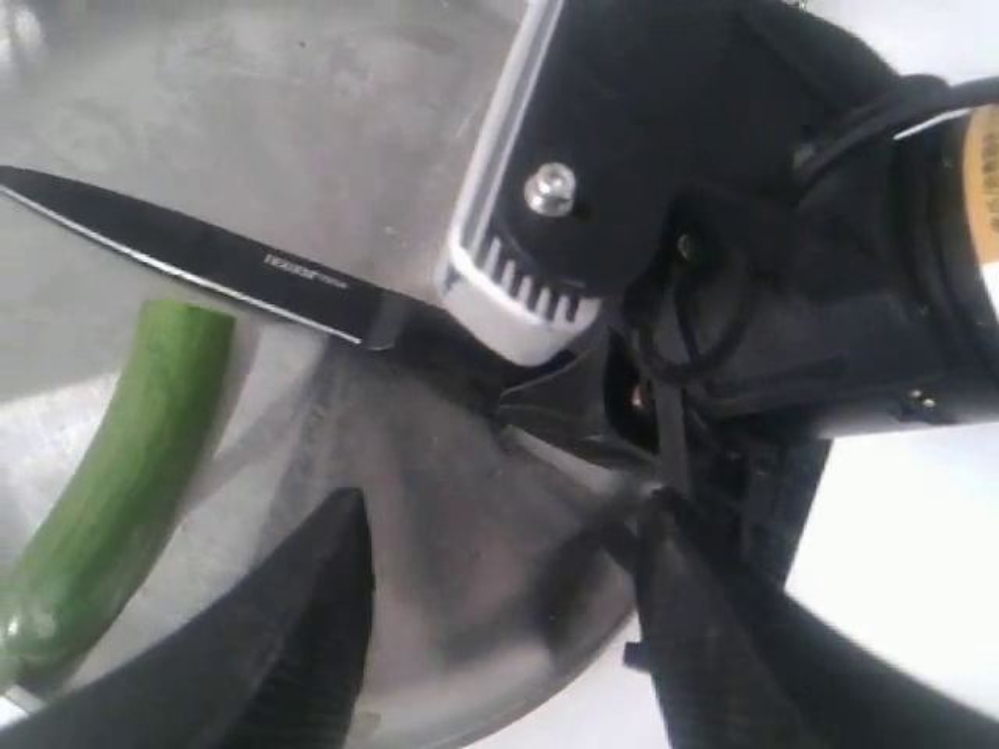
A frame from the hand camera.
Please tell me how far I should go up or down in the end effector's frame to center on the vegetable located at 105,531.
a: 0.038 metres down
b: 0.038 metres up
a: 0.038 metres down
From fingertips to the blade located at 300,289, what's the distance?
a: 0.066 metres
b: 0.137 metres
b: 0.137 metres
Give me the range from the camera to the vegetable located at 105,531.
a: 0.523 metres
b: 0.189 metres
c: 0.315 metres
b: 0.189 metres
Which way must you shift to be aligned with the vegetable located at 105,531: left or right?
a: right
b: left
b: left
